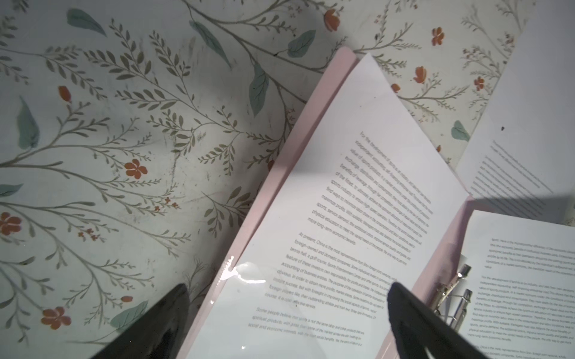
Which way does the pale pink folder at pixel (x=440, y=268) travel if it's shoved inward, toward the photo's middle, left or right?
Left
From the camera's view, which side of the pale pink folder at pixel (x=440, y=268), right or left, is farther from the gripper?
Right
